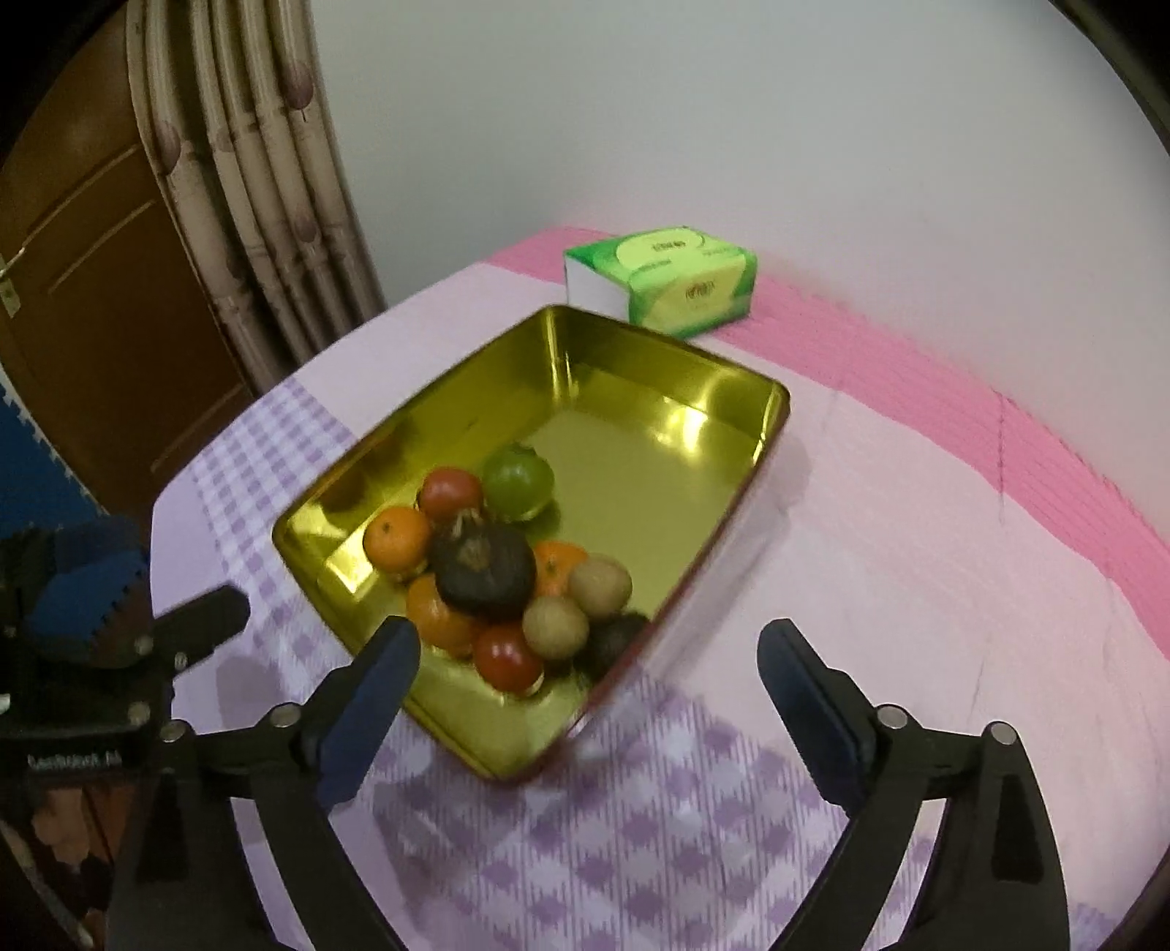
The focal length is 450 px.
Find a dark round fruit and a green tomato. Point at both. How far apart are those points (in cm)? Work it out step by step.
Dark round fruit: at (481, 562), depth ≈ 16.8 cm
Green tomato: at (518, 480), depth ≈ 22.1 cm
Difference across the image ≈ 3.4 cm
Depth difference = 22.1 - 16.8 = 5.3 cm
Distance = √(difference across the image² + depth difference²) = √(3.4² + 5.3²) = 6.3 cm
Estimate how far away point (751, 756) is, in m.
0.159
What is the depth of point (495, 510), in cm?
23.0
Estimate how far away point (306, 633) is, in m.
0.204
